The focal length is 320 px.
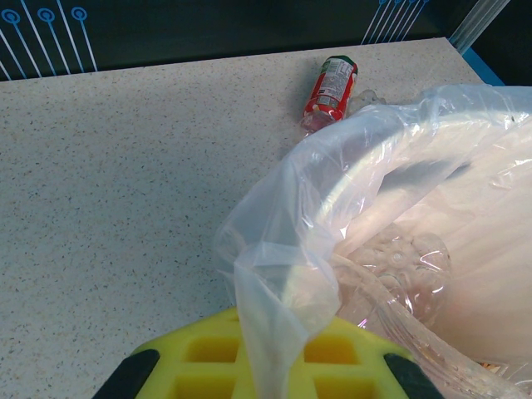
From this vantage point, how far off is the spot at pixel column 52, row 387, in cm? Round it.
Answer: 30 centimeters.
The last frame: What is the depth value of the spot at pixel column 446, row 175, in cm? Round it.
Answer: 15 centimeters.
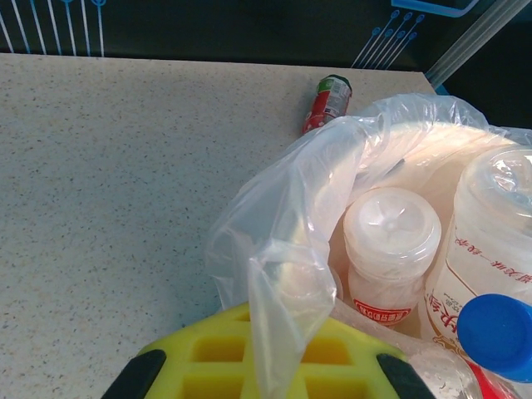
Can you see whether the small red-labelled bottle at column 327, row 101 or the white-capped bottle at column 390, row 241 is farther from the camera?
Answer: The small red-labelled bottle.
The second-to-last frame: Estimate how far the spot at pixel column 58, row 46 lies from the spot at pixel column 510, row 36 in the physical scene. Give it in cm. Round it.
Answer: 84 centimeters.
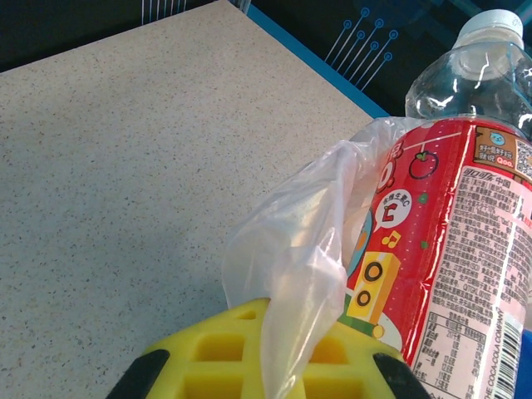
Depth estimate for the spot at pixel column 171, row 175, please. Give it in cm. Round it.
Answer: 45 centimeters.
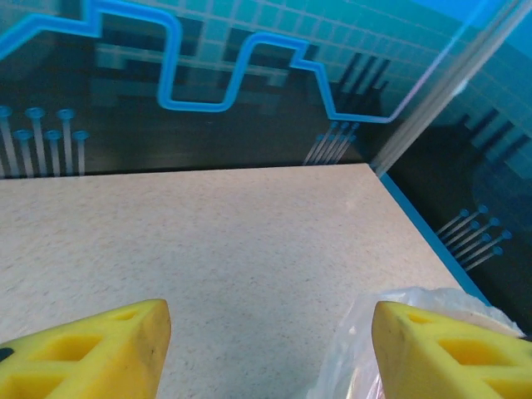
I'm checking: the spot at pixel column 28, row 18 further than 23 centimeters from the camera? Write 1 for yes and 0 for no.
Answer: 1
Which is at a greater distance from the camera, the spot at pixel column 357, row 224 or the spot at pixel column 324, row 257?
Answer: The spot at pixel column 357, row 224.
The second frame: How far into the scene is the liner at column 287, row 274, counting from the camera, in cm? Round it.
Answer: 7 centimeters.
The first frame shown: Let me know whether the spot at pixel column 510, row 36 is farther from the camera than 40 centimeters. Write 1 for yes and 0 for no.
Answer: 1
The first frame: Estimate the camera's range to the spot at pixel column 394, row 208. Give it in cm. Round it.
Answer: 16 centimeters.
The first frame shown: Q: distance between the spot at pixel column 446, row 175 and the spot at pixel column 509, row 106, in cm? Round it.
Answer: 4 centimeters.
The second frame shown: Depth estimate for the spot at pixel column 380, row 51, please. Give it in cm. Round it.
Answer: 70 centimeters.
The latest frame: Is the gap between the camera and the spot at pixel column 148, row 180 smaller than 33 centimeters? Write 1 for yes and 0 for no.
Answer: 0
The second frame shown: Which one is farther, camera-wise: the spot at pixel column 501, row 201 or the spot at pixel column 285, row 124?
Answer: The spot at pixel column 285, row 124.
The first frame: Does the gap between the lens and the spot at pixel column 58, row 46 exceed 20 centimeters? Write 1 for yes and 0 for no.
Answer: 1
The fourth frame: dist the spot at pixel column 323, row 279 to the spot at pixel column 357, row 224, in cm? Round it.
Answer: 20 centimeters.
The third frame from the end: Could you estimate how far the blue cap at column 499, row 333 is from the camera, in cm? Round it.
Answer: 12 centimeters.
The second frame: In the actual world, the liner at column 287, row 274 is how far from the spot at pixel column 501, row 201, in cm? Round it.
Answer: 13 centimeters.
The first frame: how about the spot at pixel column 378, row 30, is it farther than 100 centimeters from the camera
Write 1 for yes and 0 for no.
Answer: 0
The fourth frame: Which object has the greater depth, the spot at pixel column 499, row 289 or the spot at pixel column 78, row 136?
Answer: The spot at pixel column 499, row 289.
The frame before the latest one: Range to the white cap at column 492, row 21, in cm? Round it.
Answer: 16 centimeters.
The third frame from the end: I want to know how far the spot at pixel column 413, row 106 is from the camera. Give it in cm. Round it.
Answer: 14 centimeters.
